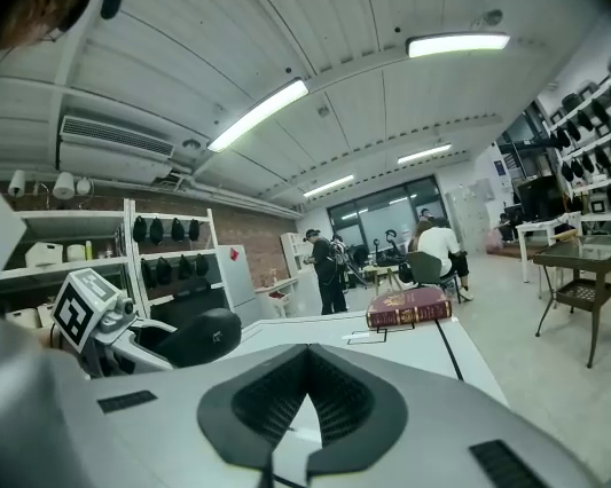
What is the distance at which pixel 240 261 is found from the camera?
2.441m

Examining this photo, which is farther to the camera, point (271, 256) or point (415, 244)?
point (271, 256)

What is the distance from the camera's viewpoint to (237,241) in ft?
11.212

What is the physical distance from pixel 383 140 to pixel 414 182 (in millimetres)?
1991

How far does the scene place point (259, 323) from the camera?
765mm

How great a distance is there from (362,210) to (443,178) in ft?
8.194

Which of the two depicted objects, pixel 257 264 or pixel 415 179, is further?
pixel 415 179

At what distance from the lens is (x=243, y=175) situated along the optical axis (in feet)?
10.695

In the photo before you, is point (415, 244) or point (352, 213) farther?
point (352, 213)

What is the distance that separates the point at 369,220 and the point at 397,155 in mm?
1837

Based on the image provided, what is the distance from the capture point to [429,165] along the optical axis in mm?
4076

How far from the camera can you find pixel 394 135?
2.901m

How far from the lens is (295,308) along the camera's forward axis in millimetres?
3583

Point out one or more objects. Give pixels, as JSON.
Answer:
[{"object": "case", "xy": [194, 336]}]

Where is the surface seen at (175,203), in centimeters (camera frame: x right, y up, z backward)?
(-208.2, 68.4, -242.7)

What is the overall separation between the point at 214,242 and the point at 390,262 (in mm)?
2229

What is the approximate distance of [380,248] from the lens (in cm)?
458.3

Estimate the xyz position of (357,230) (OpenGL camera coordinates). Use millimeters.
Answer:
(1439, 381, -4724)
